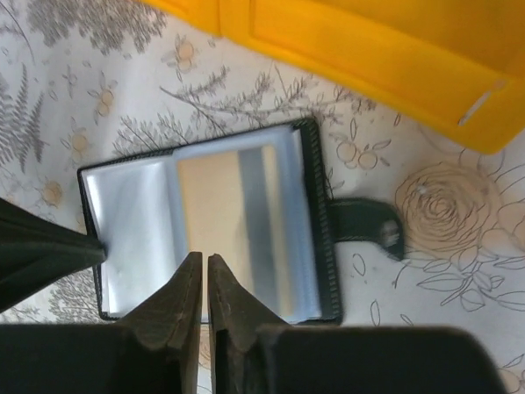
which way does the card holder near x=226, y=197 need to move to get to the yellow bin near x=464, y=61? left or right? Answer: right
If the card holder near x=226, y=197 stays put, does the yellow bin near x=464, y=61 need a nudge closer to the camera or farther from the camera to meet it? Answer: farther
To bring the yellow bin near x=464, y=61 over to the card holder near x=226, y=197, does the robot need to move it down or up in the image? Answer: down
